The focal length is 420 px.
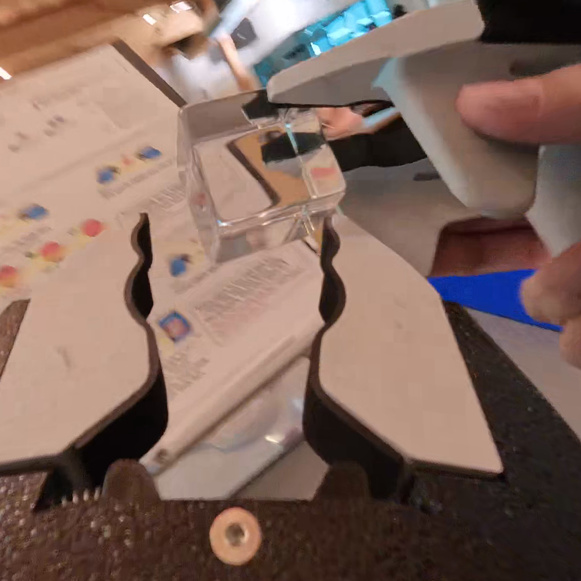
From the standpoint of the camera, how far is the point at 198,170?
4.32 inches

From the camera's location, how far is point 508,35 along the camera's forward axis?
0.11m

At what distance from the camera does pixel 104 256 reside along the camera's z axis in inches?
3.86

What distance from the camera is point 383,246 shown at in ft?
0.37

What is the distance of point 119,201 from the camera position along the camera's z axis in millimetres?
393

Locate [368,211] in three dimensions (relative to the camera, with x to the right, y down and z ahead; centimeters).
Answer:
(2.8, -3.1, 16.0)

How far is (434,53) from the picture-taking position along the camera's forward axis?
106 millimetres

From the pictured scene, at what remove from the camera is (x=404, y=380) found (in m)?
0.08

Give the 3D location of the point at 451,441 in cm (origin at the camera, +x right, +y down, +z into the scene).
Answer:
(2.4, 2.2, 7.0)

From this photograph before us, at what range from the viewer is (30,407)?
0.07 meters

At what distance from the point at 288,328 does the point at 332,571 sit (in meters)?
0.34

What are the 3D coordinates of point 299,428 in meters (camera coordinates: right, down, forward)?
(0.004, 0.135, 0.440)

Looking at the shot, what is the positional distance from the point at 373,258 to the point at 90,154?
0.40 m

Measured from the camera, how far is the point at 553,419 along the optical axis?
2.94 inches
